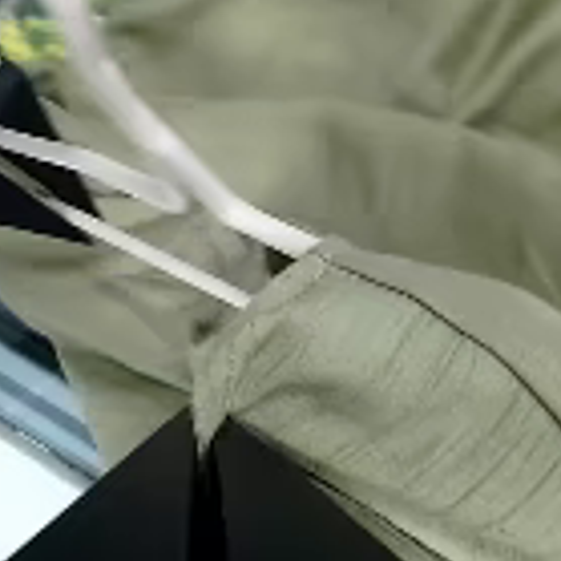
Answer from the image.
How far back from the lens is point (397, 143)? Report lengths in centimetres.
42.9 centimetres

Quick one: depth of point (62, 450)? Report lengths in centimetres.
49.0 centimetres

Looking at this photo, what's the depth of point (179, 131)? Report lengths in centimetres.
45.6 centimetres

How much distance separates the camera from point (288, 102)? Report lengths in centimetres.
44.2 centimetres

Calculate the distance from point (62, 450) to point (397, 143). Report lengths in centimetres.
23.8 centimetres

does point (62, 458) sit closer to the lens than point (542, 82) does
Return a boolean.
false

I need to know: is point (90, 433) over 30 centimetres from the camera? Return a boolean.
true

